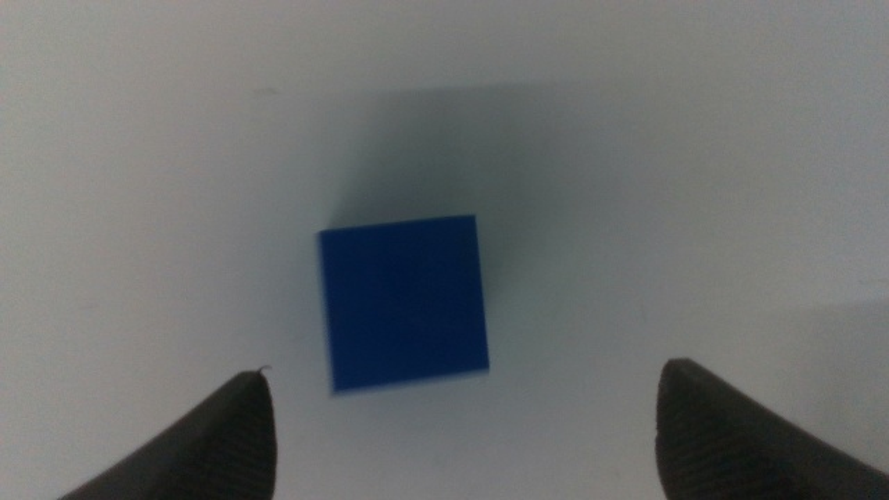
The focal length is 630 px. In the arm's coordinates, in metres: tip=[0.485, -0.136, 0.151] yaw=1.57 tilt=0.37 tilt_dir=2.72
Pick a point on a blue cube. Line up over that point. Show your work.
Blue cube: at (399, 268)
Going straight down, the gripper lands at: (420, 329)
Gap right in the image ≈ -0.006 m
Gap up in the image ≈ 0.021 m
Image right, in the arm's axes = (cos(yaw), sin(yaw)) = (cos(1.57), sin(1.57)) = (0.001, 1.000)
Image up, in the arm's axes = (-sin(yaw), cos(yaw)) = (-1.000, 0.001)
Move = gap right × image right + gap up × image up = -0.006 × (0.001, 1.000) + 0.021 × (-1.000, 0.001) = (-0.021, -0.006) m
Target = tip + move = (0.485, -0.136) + (-0.021, -0.006) = (0.464, -0.142) m
Length of the move = √((-0.021)² + (-0.006)²) = 0.022 m
Lined up to begin with (within 0.02 m)? 0.022 ≥ 0.02, so no
